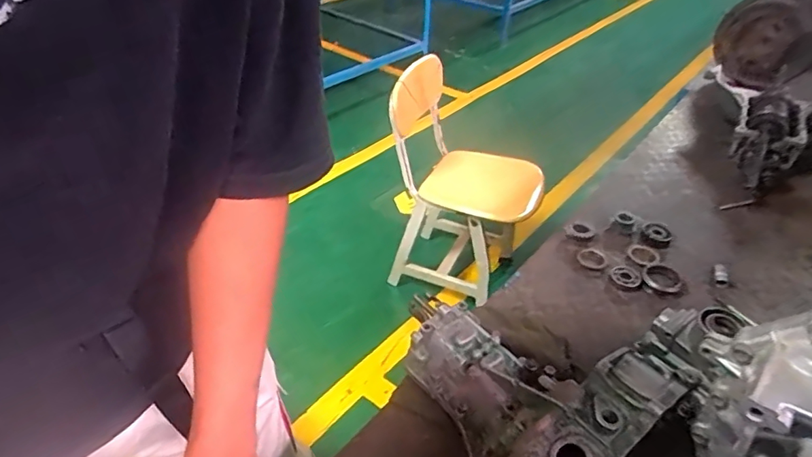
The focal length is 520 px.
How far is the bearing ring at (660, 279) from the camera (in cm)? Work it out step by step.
Edges: (642, 271), (682, 287)
Real size: about 7.9 cm
Size in the image = sqrt((682 - 642)^2 + (287 - 271)^2) = 43 px
Distance from the camera = focal length * real size / size in the image = 520 * 7.9 / 43 = 95.5 cm
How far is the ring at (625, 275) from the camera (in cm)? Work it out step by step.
Edges: (610, 269), (641, 284)
Real size: about 6.5 cm
Size in the image = sqrt((641 - 610)^2 + (284 - 269)^2) = 34 px
Distance from the camera = focal length * real size / size in the image = 520 * 6.5 / 34 = 99.4 cm
